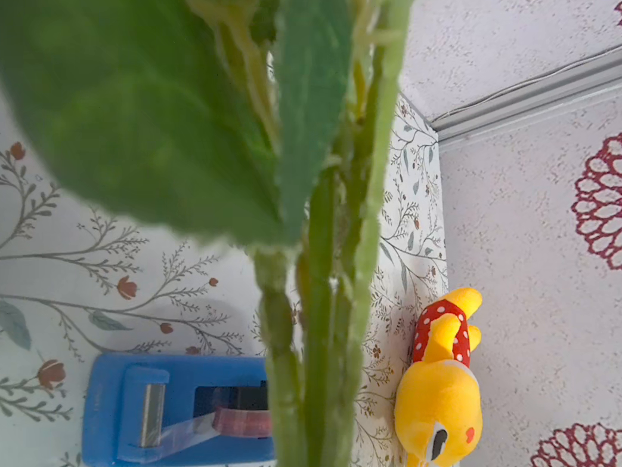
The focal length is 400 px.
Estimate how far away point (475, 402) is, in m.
0.40
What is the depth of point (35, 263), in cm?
18.0
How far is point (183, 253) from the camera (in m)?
0.24
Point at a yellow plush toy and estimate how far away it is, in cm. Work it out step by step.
Location: (436, 397)
Edge pixels: (397, 390), (479, 389)
Size in pixels = √((479 − 397)² + (390 − 389)²) = 82 px
Real size ≈ 8.0 cm
Depth = focal length × real size / size in pixels = 400 × 8.0 / 82 = 39.0 cm
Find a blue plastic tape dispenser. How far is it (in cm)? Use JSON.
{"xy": [174, 412], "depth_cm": 19.4}
